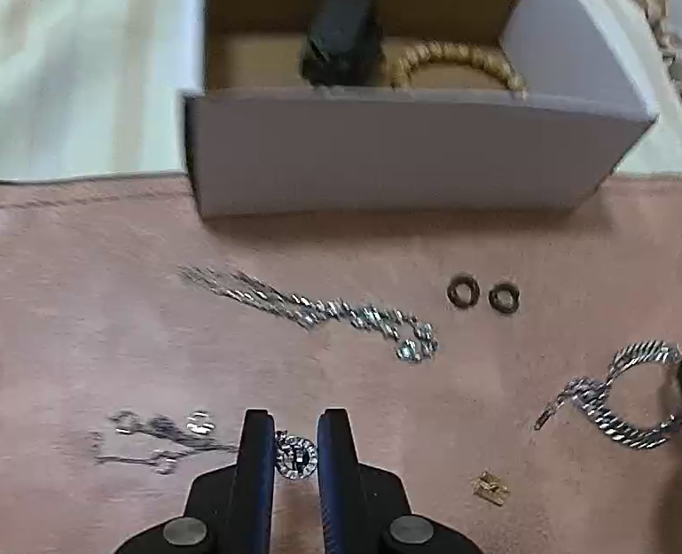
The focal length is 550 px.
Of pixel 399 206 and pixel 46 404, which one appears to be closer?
pixel 46 404

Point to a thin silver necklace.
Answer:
[159,438]

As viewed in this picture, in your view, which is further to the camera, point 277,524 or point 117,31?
point 117,31

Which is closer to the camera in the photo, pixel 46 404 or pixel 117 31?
pixel 46 404

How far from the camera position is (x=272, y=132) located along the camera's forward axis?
0.167 m

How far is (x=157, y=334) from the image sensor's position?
0.184m

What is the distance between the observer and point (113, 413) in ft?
0.555

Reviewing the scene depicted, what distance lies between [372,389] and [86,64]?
0.195 meters

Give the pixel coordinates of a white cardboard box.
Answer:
[411,159]

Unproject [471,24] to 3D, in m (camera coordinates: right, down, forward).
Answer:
(0.075, -0.140, 0.274)

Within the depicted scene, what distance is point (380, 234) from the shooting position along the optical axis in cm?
21.9

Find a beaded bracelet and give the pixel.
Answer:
[456,66]

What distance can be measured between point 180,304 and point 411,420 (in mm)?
93

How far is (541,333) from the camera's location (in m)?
0.214

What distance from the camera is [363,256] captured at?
0.214m

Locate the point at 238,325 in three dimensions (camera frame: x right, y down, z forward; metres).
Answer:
(-0.037, 0.018, 0.192)

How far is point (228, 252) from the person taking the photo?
0.668ft

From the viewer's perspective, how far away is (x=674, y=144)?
291 millimetres

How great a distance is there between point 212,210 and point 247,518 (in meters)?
0.147

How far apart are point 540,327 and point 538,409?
3.5 centimetres
